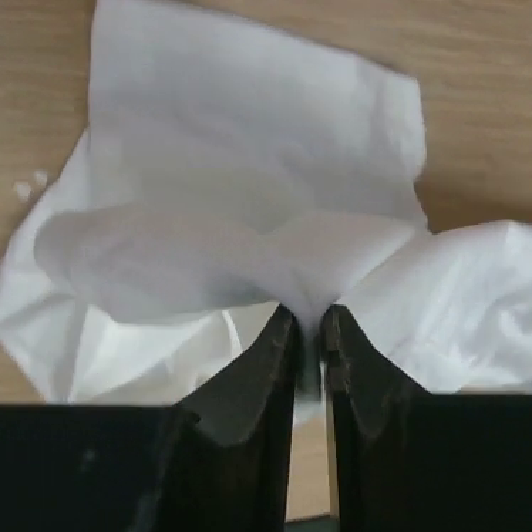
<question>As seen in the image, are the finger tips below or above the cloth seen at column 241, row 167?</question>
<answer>below</answer>
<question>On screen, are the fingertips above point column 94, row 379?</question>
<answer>yes</answer>
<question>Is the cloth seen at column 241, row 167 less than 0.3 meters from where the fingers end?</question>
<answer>yes</answer>
